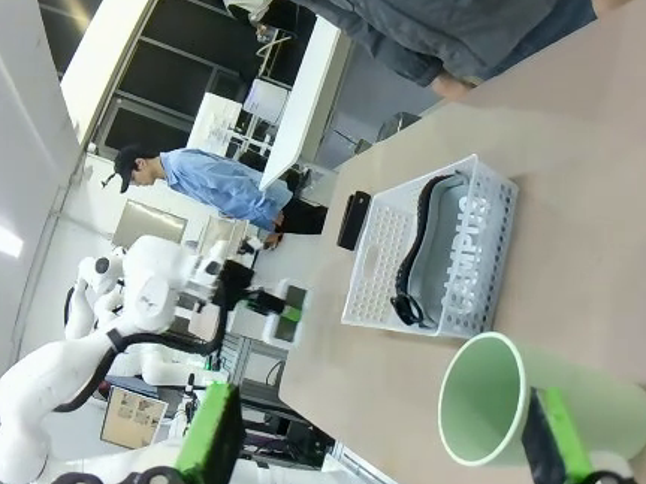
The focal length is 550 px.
Estimate the distance between the camera and the cup at column 591, row 402.
1.1 feet
Estimate the distance between the camera and the point at column 464, row 438.
1.2 feet
Estimate the distance between the camera and the point at column 513, row 260.
2.1 feet
